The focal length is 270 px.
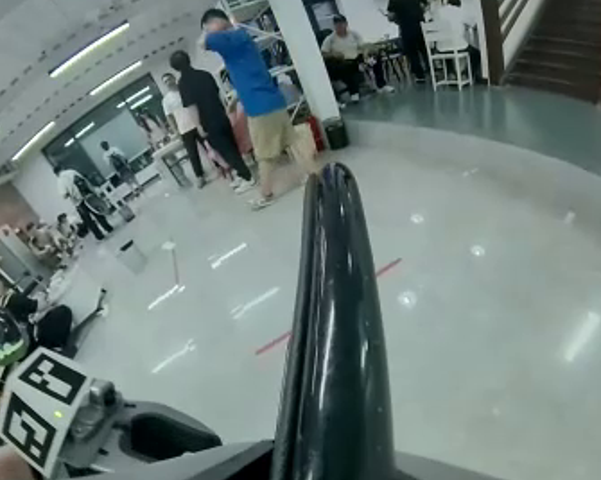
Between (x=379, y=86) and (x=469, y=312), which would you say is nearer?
(x=469, y=312)

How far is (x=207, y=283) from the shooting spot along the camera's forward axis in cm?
190.2

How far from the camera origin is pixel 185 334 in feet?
5.08

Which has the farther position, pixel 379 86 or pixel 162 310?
pixel 379 86

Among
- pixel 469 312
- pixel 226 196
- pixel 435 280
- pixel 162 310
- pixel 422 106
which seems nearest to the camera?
pixel 469 312

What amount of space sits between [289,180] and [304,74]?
125.0 centimetres

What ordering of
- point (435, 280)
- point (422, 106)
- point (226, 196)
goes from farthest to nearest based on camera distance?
point (226, 196)
point (422, 106)
point (435, 280)

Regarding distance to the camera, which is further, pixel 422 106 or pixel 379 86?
pixel 379 86

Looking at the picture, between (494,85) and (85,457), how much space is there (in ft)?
14.10

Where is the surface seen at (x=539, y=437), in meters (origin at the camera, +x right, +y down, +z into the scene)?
(0.780, 0.581, 0.536)

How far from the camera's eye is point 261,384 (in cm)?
107.9

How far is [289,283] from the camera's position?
1.57m

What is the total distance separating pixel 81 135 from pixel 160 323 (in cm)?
548.5

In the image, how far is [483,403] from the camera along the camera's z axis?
0.70 metres

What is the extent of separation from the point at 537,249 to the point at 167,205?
450.7 centimetres

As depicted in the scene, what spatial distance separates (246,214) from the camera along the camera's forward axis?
262.9 centimetres

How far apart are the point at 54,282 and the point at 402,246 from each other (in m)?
3.23

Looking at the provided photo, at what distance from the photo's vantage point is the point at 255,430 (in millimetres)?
902

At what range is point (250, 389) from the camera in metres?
1.07

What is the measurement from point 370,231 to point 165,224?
9.095 ft

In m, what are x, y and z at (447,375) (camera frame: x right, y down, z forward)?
(0.552, 0.478, 0.840)

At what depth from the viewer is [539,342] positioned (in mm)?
787

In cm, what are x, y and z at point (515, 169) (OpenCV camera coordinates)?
(138.3, -53.6, 153.8)
